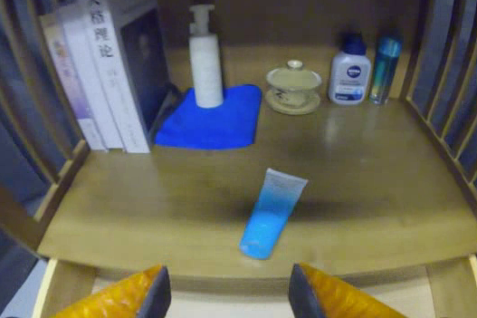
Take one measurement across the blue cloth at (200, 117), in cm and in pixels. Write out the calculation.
Actual size ≈ 12.9 cm
Opposite edges: (168, 117), (257, 117)
Size in the image = 257 − 168 = 89 px
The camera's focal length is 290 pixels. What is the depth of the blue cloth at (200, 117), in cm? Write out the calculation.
Depth = focal length × actual size / size in the image = 290 × 12.9 / 89 = 42.0 cm
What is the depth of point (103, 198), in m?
0.321
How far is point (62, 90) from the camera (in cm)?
31.0
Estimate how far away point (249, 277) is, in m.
0.241
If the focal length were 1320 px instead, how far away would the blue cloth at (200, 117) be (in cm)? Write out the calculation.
Depth = focal length × actual size / size in the image = 1320 × 12.9 / 89 = 191.3 cm
